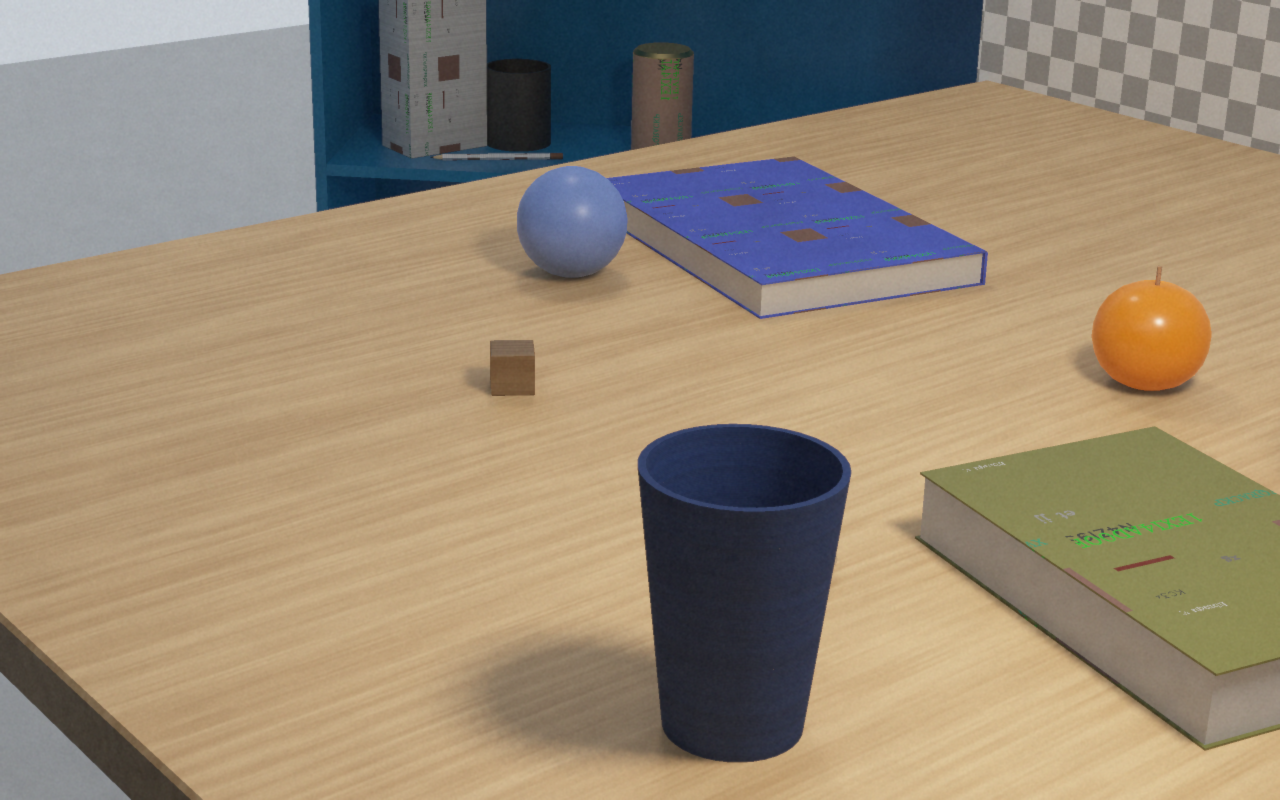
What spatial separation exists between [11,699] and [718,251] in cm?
147.1

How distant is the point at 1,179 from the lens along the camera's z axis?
4.346 m

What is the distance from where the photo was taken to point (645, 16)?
2309mm

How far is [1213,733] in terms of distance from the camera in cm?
73.9

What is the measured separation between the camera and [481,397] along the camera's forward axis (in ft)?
3.403

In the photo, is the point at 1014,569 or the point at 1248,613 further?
the point at 1014,569

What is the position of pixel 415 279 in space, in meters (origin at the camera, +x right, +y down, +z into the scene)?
(-0.135, -0.072, 1.207)

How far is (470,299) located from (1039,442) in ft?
1.166

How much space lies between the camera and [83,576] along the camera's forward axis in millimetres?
845

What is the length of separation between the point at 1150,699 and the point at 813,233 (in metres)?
0.528

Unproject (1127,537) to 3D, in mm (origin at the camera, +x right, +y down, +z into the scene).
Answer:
(200, 57, 827)

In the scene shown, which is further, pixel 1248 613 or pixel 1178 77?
pixel 1178 77

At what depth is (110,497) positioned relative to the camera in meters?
0.917

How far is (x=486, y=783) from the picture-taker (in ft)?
2.320

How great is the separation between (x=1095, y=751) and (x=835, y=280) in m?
0.483

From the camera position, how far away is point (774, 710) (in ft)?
2.348
